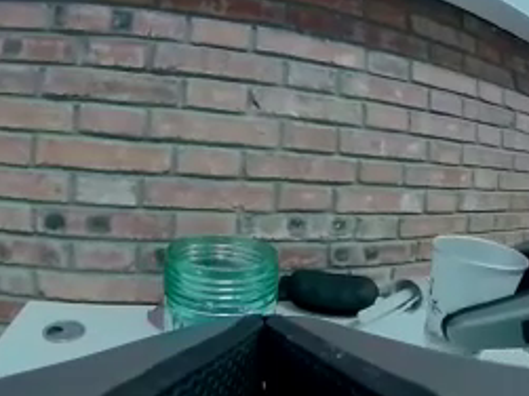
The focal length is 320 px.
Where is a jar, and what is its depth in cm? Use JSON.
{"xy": [218, 281], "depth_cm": 14.9}
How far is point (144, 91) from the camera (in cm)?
51.8
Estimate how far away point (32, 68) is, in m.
0.463
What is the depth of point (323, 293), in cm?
53.1
